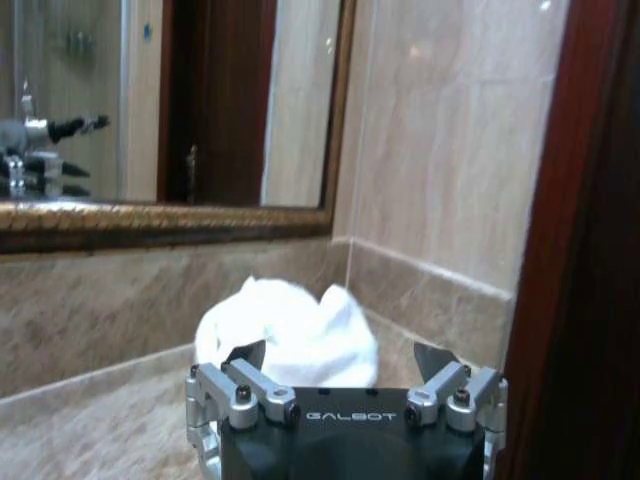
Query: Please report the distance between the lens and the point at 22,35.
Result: Depth: 0.974 meters.
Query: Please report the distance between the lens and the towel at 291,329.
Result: Depth: 0.479 meters.
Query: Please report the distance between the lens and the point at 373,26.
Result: Depth: 0.774 meters.
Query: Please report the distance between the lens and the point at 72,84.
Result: Depth: 1.412 meters.
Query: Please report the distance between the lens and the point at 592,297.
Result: Depth: 0.583 meters.
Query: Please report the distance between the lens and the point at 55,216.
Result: Depth: 0.383 meters.
